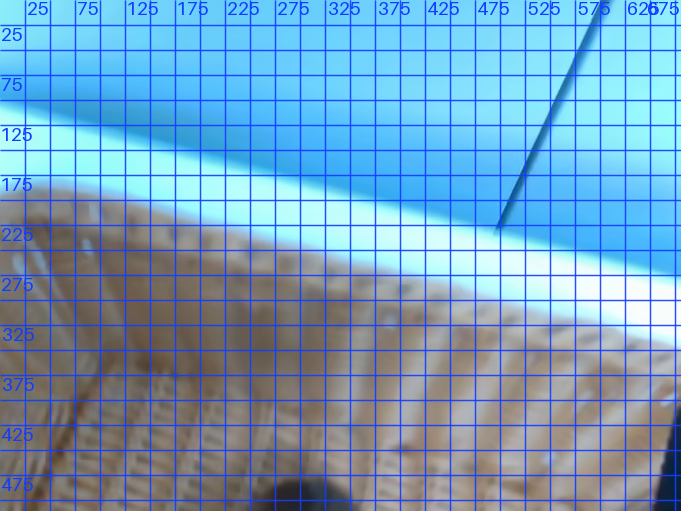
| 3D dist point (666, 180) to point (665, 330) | 0.063 m |
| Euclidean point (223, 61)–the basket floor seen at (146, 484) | 0.173 m |
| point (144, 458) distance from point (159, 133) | 0.163 m |
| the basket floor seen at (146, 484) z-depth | 0.320 m |
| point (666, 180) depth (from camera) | 0.354 m |
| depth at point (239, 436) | 0.329 m |
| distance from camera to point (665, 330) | 0.362 m |
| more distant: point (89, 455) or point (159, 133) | point (159, 133) |
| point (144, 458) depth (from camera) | 0.323 m |
